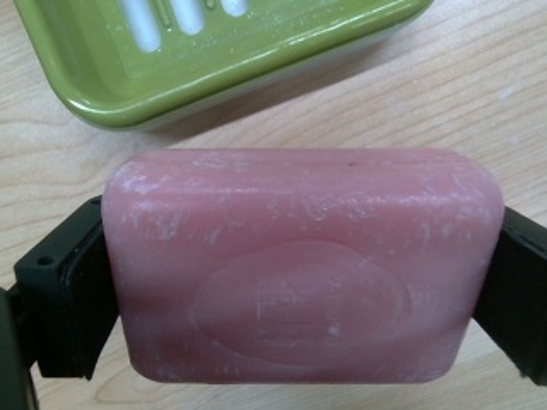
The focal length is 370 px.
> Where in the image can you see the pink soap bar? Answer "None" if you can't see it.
301,263
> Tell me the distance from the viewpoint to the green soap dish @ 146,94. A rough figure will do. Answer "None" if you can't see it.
approx. 0.11 m
